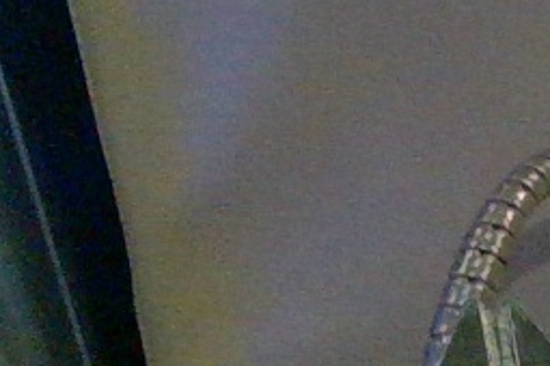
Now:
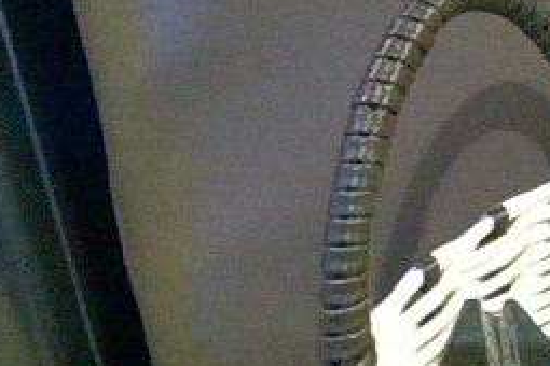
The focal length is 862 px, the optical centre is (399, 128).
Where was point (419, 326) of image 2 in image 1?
out of view
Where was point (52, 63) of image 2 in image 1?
[73, 183]
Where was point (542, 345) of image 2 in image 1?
on the gripper
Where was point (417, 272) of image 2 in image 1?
out of view
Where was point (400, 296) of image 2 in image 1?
out of view
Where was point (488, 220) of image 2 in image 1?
out of view
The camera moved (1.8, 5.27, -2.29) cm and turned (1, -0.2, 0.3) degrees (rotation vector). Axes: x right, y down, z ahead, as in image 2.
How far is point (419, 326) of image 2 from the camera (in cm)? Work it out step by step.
Same point in image 1: out of view, so can't triangulate
Estimated depth: about 23.9 cm
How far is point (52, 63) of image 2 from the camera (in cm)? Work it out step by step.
Same point in image 1: (73, 183)
Lens distortion: small
Without the rotation = (73, 183) rotated by (-1, 0.2, -0.3) degrees = (76, 200)
Shift in y = 200 - 63 = 137 px
Pixels from centre = 200 - 128 = 72 px
Depth = (focal length * move down - pixels from centre * move ahead) / shift = (862 * 5.27 - 72 * (-2.29)) / 137 = (4542.74 - (-164.88)) / 137 = 4707.62 / 137 = 34.4 cm
